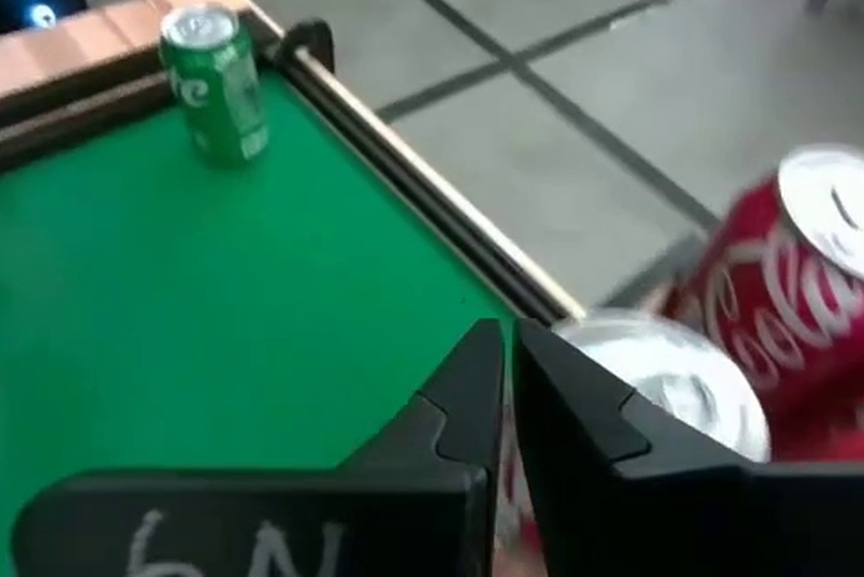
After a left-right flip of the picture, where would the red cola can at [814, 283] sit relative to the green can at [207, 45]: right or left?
left
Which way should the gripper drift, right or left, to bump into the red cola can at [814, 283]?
right
